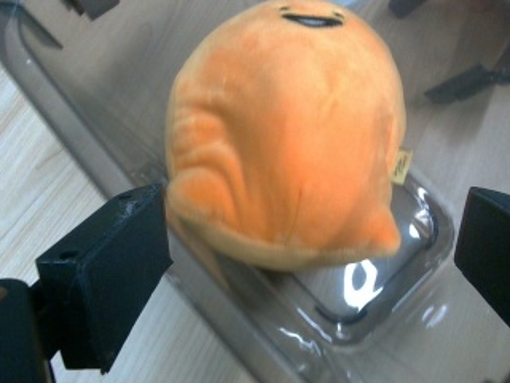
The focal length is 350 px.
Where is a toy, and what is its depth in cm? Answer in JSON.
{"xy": [286, 134], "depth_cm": 13.8}
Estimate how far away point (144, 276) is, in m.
0.087
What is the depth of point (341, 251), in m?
0.151
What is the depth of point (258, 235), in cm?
15.0
